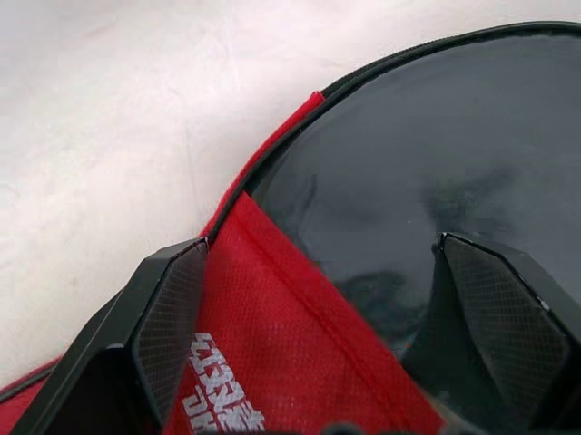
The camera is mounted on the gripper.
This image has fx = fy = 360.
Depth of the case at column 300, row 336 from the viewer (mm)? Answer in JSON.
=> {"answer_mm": 90}
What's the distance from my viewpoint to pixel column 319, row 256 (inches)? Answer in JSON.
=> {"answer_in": 4.1}
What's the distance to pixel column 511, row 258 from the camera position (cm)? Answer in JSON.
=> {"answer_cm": 7.4}
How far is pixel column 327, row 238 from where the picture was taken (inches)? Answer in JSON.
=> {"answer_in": 4.2}
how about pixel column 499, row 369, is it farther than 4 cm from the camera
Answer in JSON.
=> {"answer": true}
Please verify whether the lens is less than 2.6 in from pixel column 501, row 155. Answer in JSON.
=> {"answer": false}
